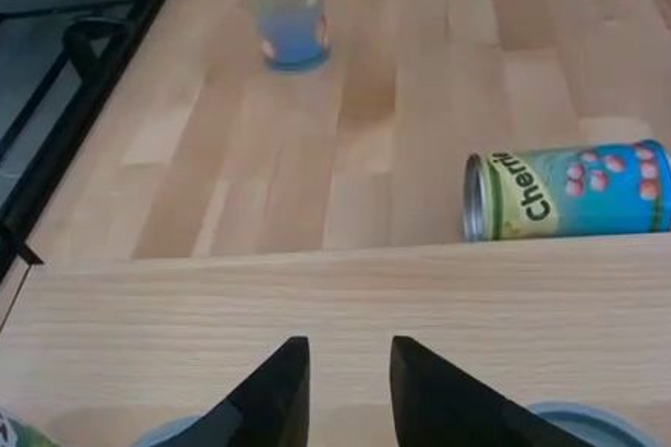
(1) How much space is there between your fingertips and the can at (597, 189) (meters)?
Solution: 0.218
